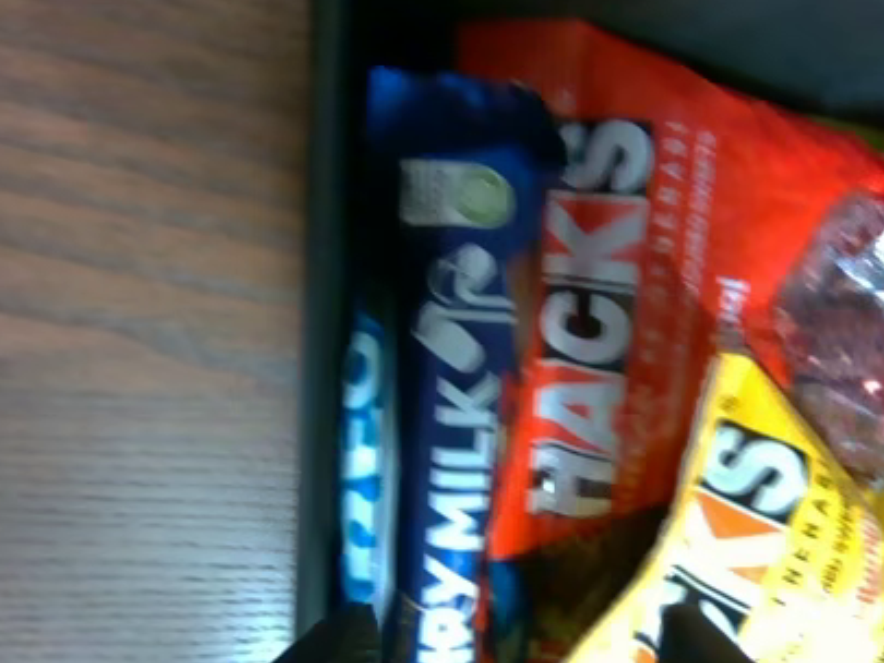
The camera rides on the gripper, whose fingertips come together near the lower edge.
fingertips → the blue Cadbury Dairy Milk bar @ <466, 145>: 7.7 centimeters
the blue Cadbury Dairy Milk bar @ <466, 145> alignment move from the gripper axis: left by 0.7 centimeters; up by 5.7 centimeters
